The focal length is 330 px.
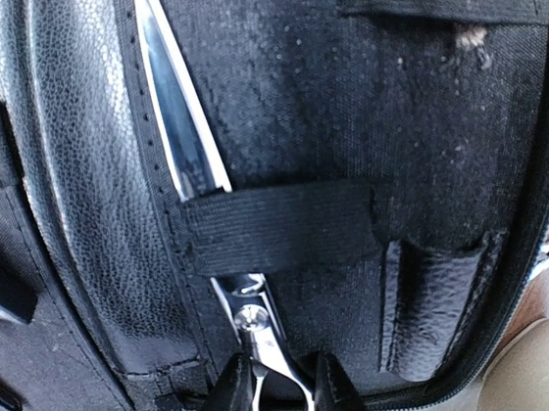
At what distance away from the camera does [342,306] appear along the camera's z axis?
0.263ft

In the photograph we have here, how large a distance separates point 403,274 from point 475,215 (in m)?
0.022

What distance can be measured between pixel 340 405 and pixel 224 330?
0.035m

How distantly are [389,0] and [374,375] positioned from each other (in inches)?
4.03

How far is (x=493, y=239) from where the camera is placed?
69 millimetres

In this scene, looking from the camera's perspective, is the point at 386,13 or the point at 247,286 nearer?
the point at 386,13

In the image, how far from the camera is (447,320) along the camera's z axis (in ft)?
0.245

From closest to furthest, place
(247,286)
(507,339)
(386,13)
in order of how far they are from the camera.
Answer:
(386,13) < (247,286) < (507,339)

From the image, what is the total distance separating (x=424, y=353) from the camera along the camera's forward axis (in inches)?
3.21

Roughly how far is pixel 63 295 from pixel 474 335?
115 mm

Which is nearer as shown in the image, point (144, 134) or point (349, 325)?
point (144, 134)

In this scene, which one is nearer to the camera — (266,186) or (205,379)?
(266,186)

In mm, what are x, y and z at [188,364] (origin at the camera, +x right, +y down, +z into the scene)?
(-25, 47, 89)

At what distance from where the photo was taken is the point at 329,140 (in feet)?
0.206

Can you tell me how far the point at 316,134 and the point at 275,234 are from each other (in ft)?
0.069

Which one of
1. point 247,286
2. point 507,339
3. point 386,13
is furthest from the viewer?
point 507,339

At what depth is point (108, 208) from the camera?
0.215 ft

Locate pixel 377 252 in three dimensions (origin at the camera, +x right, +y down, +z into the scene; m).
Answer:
(0.023, 0.011, 0.073)

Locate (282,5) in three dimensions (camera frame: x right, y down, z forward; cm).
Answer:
(0.1, -3.5, 5.2)

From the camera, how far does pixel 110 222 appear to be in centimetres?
6.7

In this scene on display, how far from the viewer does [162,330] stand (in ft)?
0.268

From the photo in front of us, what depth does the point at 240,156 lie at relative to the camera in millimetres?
64

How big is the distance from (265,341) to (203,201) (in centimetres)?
4.1
